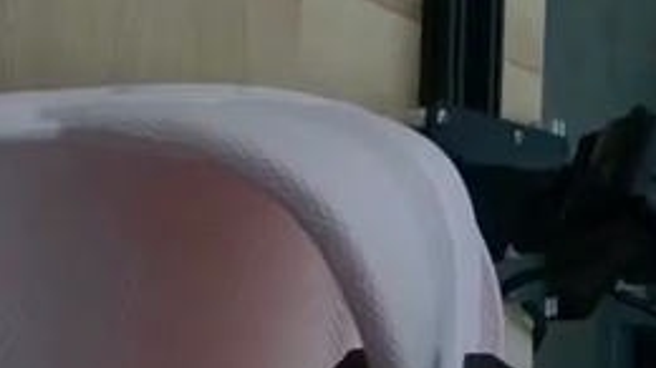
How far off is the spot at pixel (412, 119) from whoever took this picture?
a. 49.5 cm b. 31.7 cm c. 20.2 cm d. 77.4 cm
a
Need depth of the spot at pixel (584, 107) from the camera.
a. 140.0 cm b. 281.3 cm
b
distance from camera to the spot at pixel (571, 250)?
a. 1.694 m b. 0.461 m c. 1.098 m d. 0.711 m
b
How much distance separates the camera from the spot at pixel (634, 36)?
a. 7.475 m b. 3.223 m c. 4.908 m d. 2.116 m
b
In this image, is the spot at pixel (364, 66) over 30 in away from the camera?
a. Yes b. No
b
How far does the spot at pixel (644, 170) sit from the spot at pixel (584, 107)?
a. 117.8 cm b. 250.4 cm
b
